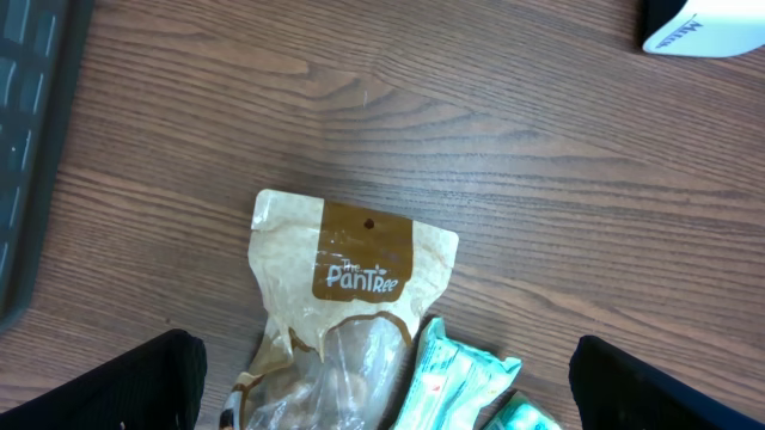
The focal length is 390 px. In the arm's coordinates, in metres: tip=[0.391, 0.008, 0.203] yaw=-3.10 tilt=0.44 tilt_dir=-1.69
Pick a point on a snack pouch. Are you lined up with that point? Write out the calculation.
Snack pouch: pixel (352, 263)
Spot straight below the gripper: (364, 263)
Gap right in the image ≈ -0.008 m
Gap up in the image ≈ 0.000 m
Image right, in the arm's axes = (cos(yaw), sin(yaw)) = (cos(-3.10), sin(-3.10)) = (-0.999, -0.042)
Image up, in the arm's axes = (-sin(yaw), cos(yaw)) = (0.042, -0.999)
Move = gap right * image right + gap up * image up = -0.008 * (-0.999, -0.042) + 0.000 * (0.042, -0.999) = (0.008, 0.000) m
Goal = tip + move = (0.391, 0.008) + (0.008, 0.000) = (0.399, 0.008) m
Distance to move = sqrt(0.008^2 + 0.000^2) = 0.008 m
Lined up (within 0.02 m)? 0.008 < 0.02, so yes
